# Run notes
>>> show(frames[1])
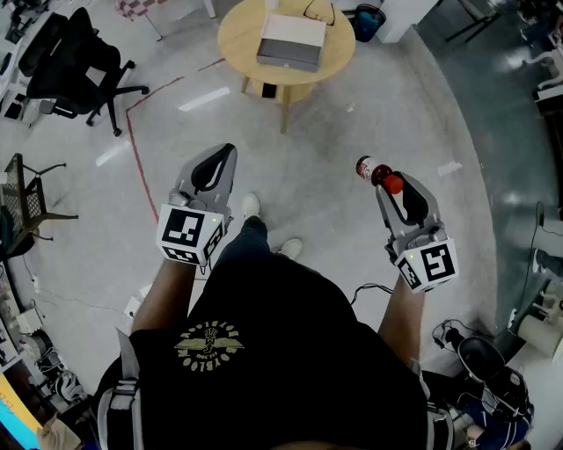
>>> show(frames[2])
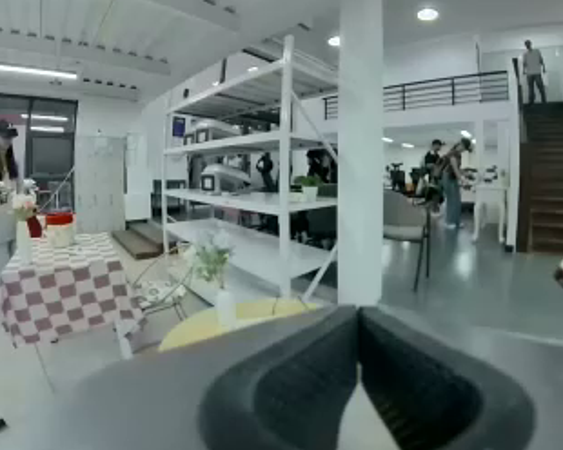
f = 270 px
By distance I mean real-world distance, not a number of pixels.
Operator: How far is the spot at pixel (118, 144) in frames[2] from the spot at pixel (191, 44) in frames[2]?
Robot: 2.6 m
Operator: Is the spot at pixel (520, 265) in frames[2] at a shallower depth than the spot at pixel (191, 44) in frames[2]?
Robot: Yes
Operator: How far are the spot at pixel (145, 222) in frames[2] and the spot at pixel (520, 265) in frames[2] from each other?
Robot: 6.1 m
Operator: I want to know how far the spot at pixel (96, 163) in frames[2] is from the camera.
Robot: 4.7 m
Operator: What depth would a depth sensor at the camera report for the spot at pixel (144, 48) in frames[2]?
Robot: 3.3 m
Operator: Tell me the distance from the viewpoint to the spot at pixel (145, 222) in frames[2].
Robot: 5.5 m
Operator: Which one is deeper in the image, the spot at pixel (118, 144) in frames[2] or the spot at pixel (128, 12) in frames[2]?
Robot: The spot at pixel (118, 144) in frames[2]
